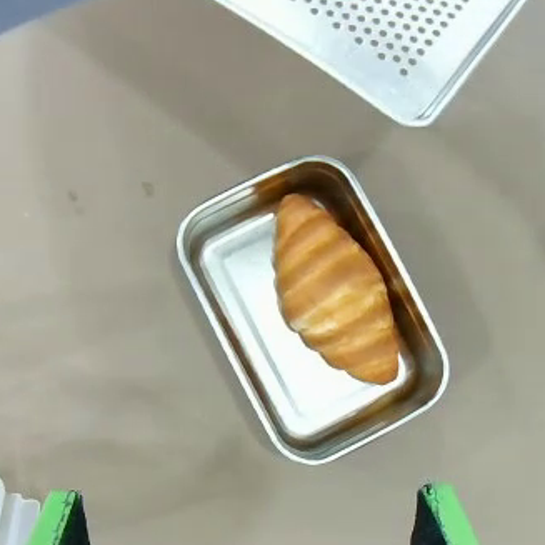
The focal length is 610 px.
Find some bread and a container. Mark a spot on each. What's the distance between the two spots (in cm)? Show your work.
Bread: pixel (329, 282), depth ≈ 39.0 cm
Container: pixel (319, 412), depth ≈ 42.7 cm
Difference across the image ≈ 9.0 cm
Depth difference = 42.7 − 39.0 = 3.7 cm
Distance = √(difference across the image² + depth difference²) = √(9.0² + 3.7²) = 9.7 cm
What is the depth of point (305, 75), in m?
0.449
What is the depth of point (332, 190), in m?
0.408
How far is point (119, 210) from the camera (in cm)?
44.1
